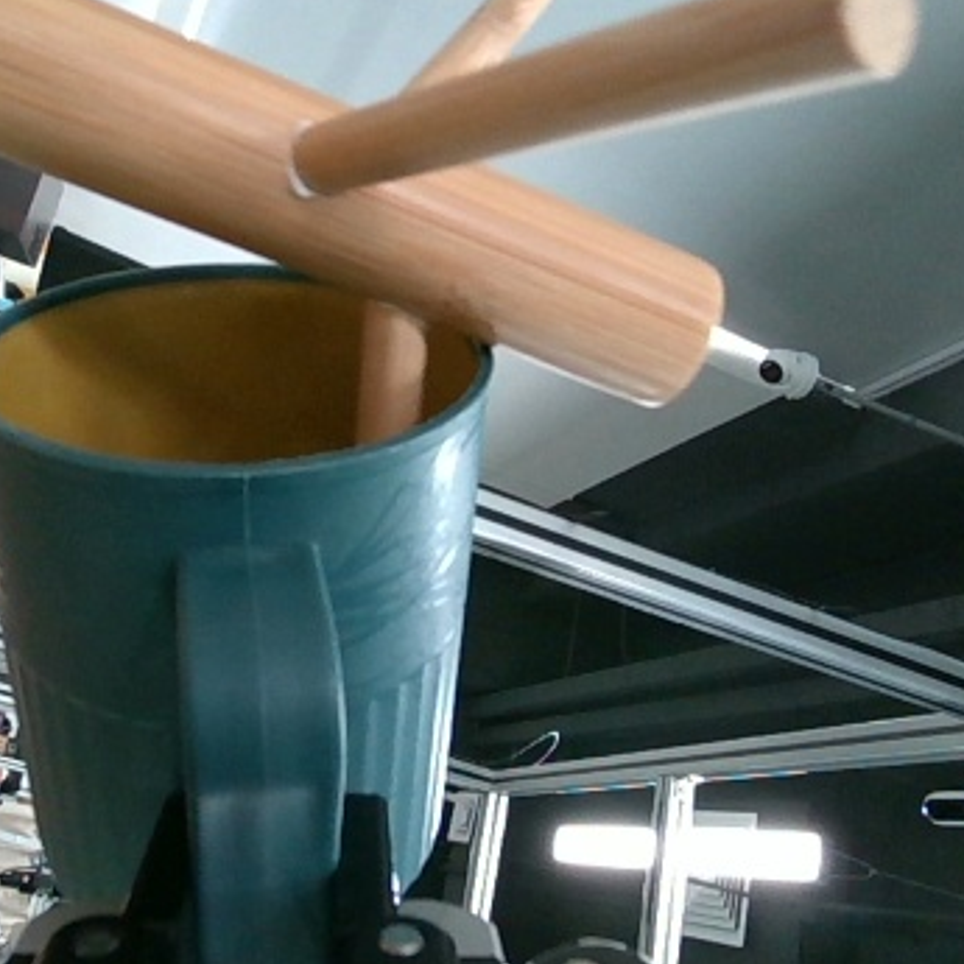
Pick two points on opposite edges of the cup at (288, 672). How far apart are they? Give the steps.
True size ≈ 6.5 cm
Edge pixels: (6, 641), (453, 691)
Apparent size = √((453 − 6)² + (691 − 641)²) = 450 px
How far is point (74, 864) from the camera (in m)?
0.164
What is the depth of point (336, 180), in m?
0.146
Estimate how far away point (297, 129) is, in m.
0.150
